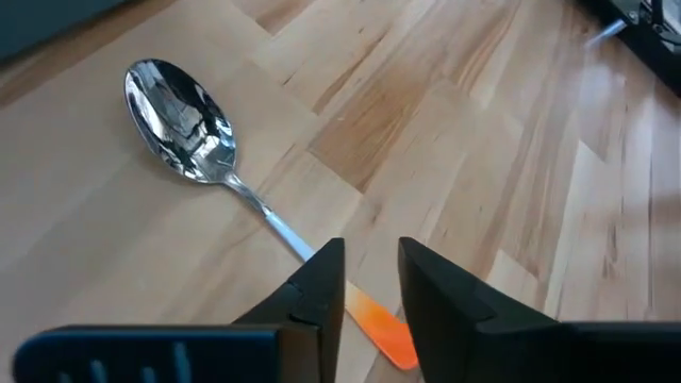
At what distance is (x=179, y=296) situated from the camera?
0.13 meters

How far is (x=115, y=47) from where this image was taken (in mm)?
151

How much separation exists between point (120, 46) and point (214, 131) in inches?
2.43

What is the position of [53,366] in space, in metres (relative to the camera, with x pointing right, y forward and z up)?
(-0.030, 0.035, -0.018)

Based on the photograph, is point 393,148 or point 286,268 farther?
point 393,148

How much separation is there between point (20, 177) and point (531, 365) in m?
0.16

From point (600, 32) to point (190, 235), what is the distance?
1.492 ft

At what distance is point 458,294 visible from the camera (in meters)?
0.07

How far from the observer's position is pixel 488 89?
254mm

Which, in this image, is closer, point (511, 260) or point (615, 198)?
point (511, 260)

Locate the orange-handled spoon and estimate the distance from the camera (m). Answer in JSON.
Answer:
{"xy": [213, 149], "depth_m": 0.141}

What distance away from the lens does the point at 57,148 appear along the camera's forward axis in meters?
0.13

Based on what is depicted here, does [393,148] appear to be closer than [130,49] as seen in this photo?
No

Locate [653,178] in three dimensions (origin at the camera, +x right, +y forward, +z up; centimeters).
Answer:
(28.7, 31.5, 1.5)

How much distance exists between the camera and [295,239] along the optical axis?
0.15m

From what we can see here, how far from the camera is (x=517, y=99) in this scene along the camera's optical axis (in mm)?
266

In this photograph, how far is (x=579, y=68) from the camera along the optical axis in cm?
32.5
